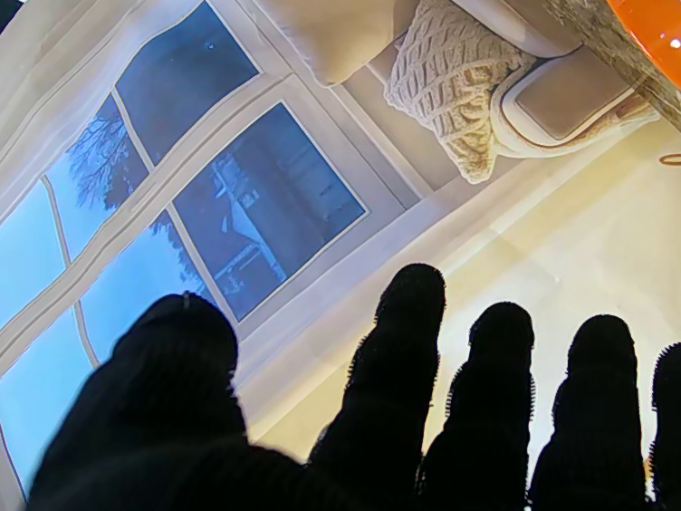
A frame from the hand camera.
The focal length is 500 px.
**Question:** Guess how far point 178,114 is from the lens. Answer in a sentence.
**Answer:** From where the picture was taken, point 178,114 is about 75.4 centimetres away.

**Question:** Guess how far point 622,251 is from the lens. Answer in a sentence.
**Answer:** From where the picture was taken, point 622,251 is about 44.7 centimetres away.

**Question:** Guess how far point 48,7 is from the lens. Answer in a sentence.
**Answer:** From where the picture was taken, point 48,7 is about 89.4 centimetres away.

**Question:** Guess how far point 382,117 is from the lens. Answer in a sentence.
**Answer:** From where the picture was taken, point 382,117 is about 60.9 centimetres away.

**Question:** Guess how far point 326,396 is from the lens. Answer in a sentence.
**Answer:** From where the picture was taken, point 326,396 is about 54.1 centimetres away.

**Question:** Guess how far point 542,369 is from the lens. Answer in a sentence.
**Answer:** From where the picture was taken, point 542,369 is about 45.3 centimetres away.

